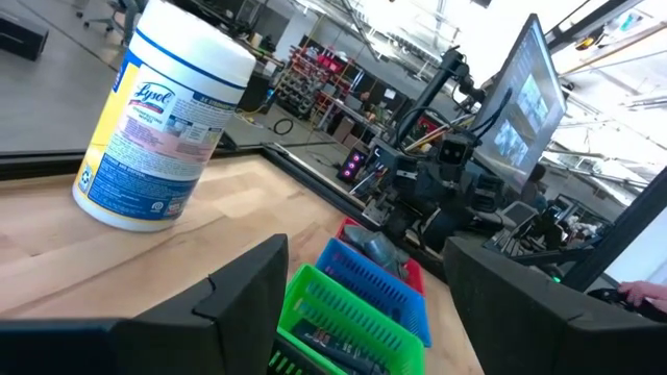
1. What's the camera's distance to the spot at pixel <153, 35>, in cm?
27.1cm.
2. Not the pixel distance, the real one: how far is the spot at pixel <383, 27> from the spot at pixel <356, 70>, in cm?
84.3cm.
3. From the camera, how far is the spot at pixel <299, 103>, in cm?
479.1cm.
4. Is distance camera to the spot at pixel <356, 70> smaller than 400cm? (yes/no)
No.
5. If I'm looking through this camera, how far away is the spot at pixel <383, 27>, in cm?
506.3cm.
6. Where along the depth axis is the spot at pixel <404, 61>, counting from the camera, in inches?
198.1in.
